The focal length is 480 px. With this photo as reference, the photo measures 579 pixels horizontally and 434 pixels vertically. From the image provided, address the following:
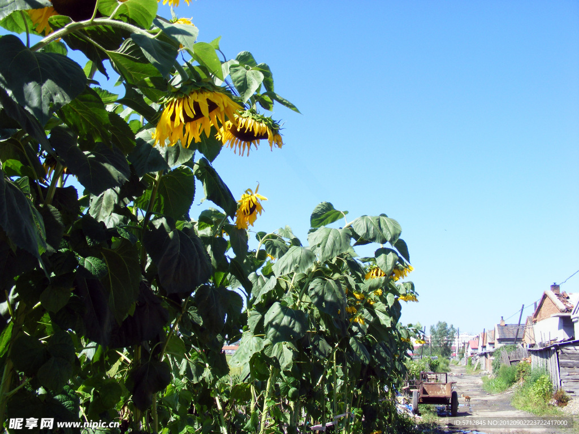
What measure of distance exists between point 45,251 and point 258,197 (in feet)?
4.25

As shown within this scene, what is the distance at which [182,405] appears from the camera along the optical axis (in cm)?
221

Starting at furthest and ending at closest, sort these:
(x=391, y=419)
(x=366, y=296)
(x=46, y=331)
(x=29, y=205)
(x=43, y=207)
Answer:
1. (x=391, y=419)
2. (x=366, y=296)
3. (x=46, y=331)
4. (x=43, y=207)
5. (x=29, y=205)

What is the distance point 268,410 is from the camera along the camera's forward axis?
294 centimetres

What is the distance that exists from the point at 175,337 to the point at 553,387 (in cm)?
1969

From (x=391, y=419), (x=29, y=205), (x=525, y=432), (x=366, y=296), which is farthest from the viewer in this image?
(x=525, y=432)

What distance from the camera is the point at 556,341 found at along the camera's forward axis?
20359 mm

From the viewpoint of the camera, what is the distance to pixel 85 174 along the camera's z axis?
3.58ft

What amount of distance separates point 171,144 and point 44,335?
675 millimetres

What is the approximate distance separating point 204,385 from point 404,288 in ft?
11.5

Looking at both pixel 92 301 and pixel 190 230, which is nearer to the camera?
pixel 92 301

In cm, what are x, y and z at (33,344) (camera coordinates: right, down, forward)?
(-59, 29, 110)

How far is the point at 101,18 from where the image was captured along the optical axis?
3.56 feet

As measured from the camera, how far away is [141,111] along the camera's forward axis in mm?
1371

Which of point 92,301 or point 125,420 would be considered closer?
point 92,301

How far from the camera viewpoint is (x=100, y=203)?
1.42 meters

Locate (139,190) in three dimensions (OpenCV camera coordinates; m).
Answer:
(-0.44, -0.08, 1.43)

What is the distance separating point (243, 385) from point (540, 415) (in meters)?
15.9

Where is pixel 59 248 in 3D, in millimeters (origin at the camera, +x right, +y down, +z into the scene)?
(-555, 77, 1163)

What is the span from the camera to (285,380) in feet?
10.7

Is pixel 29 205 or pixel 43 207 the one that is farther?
pixel 43 207

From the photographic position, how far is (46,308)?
1100mm

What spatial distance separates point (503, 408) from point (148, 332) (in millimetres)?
19892
